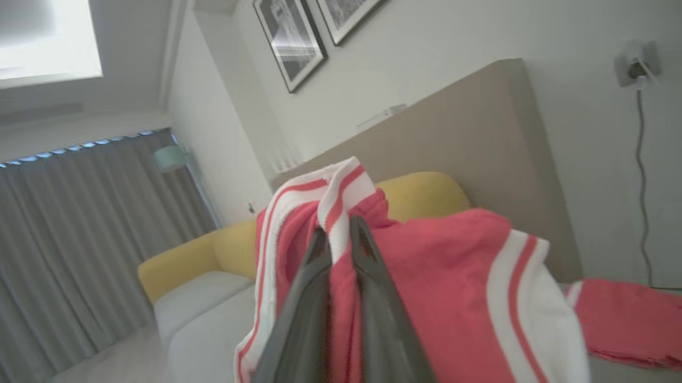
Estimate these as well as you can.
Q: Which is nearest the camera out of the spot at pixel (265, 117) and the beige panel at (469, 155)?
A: The closer one is the beige panel at (469, 155).
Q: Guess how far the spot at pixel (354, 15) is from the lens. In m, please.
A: Looks like 1.181 m.
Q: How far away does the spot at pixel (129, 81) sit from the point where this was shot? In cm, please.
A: 252.7 cm, roughly.
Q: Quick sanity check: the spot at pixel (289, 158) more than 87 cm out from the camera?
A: Yes.
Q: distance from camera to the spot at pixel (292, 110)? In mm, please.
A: About 1830 mm from the camera.
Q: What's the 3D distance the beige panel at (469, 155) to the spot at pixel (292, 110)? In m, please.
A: Roughly 1.356 m.
